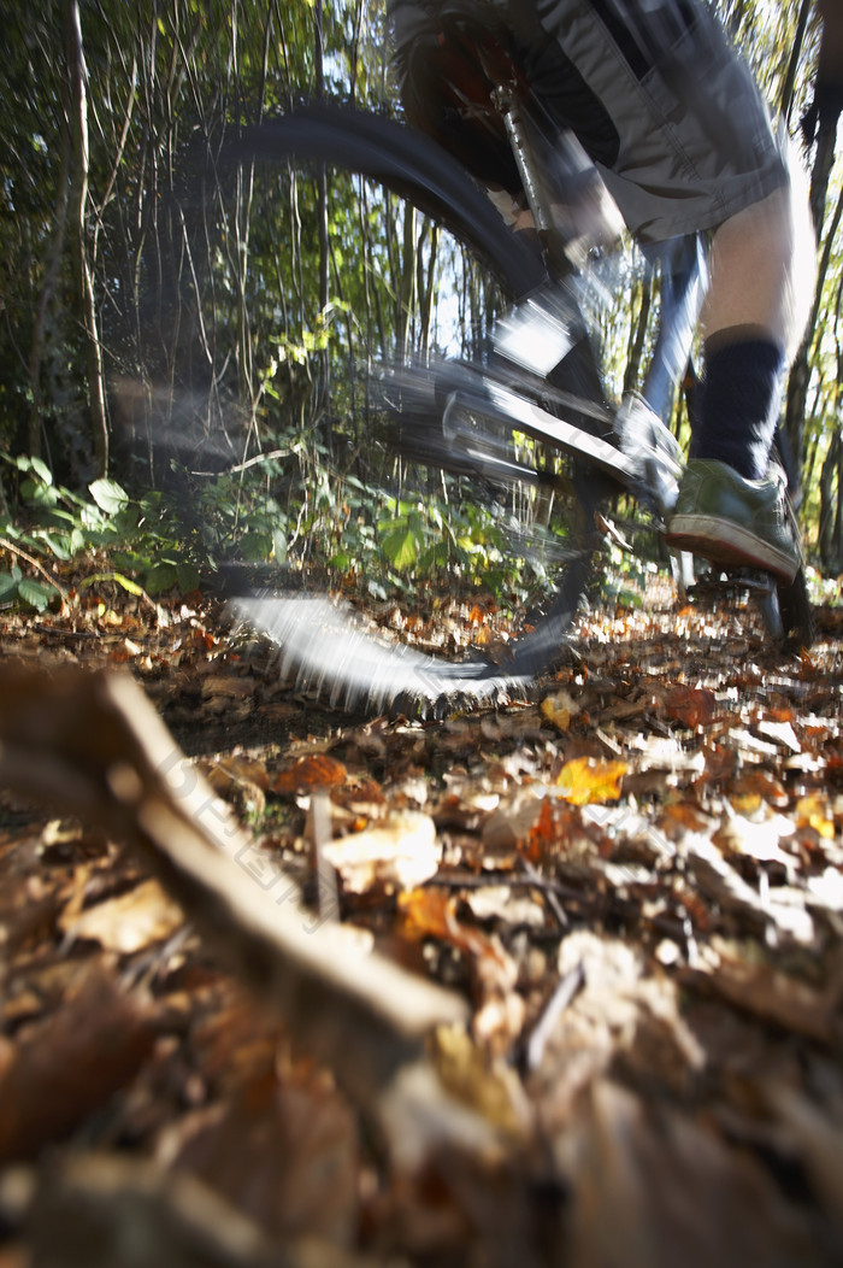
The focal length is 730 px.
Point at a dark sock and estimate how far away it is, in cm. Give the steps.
Pixel: (741, 405)
Edges: (731, 465), (749, 339)
Span in the image = √((749 - 731)² + (465 - 339)²) = 127 px
Real span ≈ 15.6 cm
Distance from the camera = focal length · real span / span in the image = 730 · 15.6 / 127 = 89.7 cm
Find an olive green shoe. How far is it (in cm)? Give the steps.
Pixel: (736, 520)
Edges: (679, 491), (801, 555)
Span in the image = √((801 - 679)² + (555 - 491)²) = 138 px
Real span ≈ 16.7 cm
Distance from the camera = focal length · real span / span in the image = 730 · 16.7 / 138 = 88.3 cm
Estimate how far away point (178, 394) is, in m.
0.968
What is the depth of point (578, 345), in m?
0.968
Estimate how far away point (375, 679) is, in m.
0.891
